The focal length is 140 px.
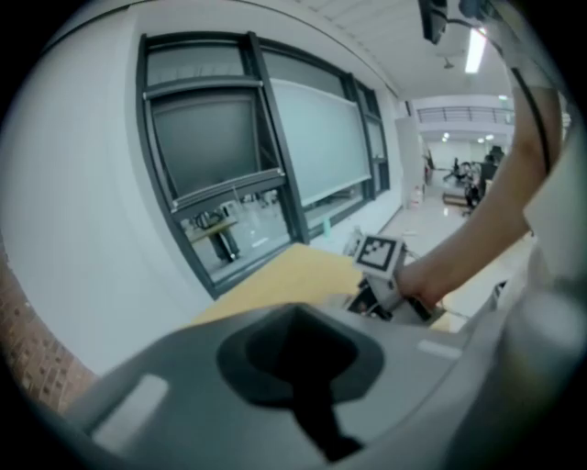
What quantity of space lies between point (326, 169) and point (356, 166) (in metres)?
0.646

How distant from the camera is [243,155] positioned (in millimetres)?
1035

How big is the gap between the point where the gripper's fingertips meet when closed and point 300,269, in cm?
39.1

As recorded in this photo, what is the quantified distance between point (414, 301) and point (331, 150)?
1636 millimetres

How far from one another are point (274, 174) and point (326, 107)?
1120 millimetres

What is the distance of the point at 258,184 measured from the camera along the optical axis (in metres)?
0.954

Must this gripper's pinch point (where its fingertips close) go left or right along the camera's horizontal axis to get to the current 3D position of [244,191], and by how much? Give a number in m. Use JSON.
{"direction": "left", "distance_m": 0.354}

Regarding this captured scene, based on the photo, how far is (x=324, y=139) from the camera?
129.5cm

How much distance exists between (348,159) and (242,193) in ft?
4.714

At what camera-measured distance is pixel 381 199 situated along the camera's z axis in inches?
80.78

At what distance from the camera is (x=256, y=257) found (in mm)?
1275

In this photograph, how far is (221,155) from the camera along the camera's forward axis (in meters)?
0.932

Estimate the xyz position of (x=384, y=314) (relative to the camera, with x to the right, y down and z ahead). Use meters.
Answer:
(0.136, 0.121, 0.171)

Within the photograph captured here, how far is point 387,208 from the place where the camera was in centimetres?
185.3

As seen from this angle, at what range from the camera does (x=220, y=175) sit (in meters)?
0.977

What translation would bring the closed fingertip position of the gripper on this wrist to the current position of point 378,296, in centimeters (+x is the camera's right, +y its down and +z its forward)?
(10.7, 3.2, 5.4)

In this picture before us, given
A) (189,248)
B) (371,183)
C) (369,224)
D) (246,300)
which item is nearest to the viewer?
(246,300)

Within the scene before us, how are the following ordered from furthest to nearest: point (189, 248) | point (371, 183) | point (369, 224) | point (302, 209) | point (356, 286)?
point (371, 183) > point (369, 224) > point (302, 209) > point (189, 248) > point (356, 286)

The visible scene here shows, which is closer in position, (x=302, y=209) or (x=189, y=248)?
(x=189, y=248)

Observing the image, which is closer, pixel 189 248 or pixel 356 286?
pixel 356 286

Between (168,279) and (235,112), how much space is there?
1.271 metres

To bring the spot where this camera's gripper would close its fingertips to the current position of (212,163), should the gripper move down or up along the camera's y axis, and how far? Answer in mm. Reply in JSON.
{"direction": "up", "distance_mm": 603}

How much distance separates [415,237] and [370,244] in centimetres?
194.7

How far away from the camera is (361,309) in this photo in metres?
0.189

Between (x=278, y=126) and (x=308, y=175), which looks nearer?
(x=278, y=126)

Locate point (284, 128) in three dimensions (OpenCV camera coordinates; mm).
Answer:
(-84, -916, 1015)

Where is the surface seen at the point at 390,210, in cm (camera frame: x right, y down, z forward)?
(152.3, -38.5, 193.6)
